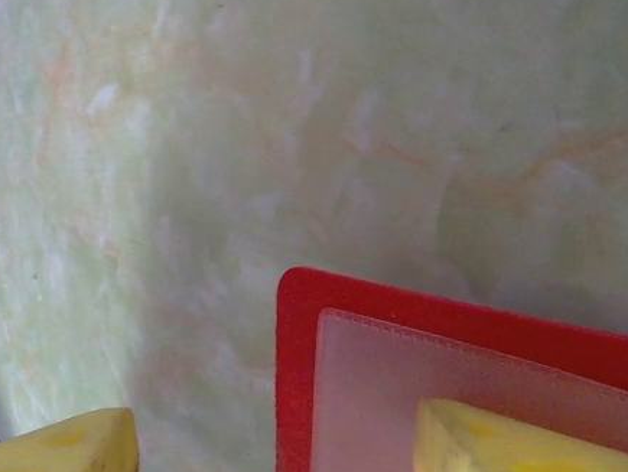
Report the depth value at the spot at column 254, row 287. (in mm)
149 mm.
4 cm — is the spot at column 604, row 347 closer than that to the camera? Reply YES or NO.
NO.
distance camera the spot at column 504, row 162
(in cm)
9.3 cm.
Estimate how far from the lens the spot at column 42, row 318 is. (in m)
0.301 m.
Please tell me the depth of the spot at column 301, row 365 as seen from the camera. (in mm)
124 mm.
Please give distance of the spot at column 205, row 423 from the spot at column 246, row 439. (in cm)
2.2 cm.
